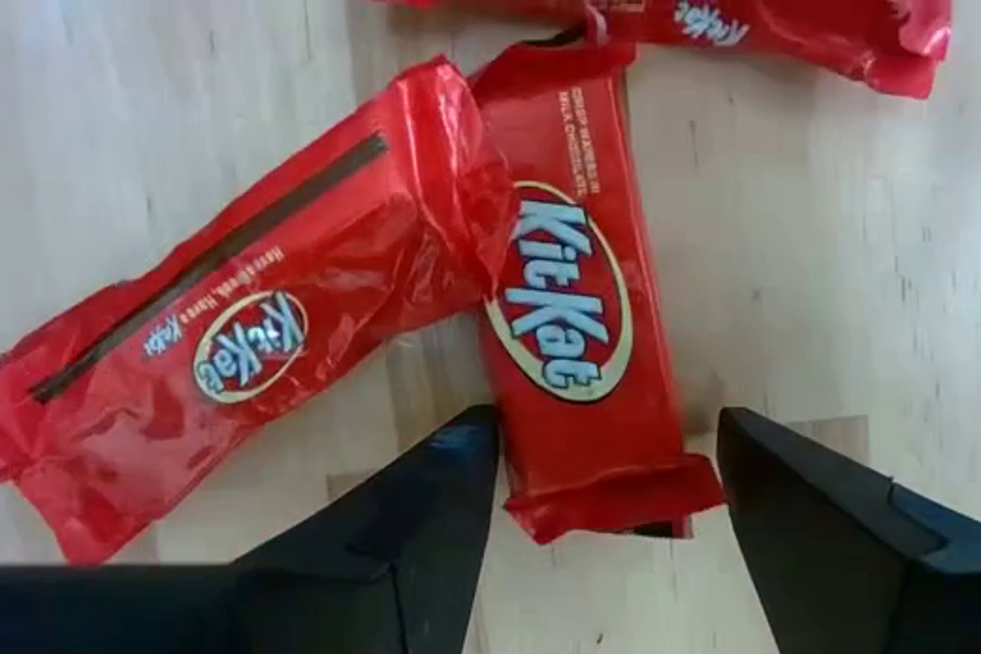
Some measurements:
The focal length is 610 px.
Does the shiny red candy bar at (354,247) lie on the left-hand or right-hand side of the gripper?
Confirmed: left.
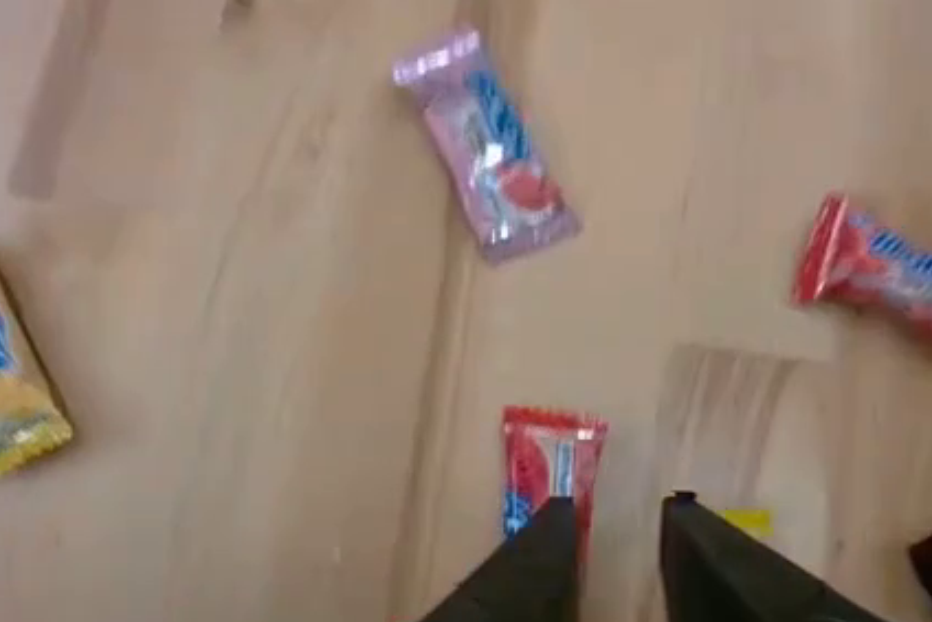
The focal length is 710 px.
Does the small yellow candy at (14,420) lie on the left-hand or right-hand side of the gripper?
Confirmed: left.
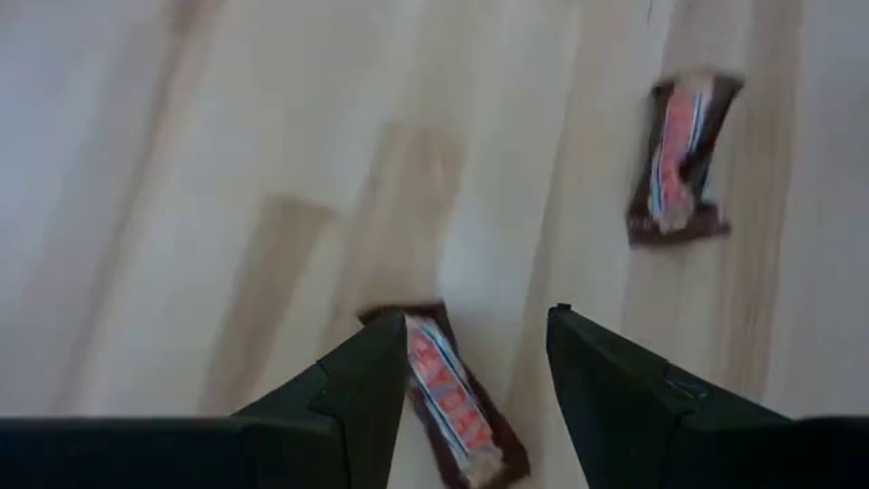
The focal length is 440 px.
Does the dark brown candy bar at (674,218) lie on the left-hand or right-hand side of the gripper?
Confirmed: right.
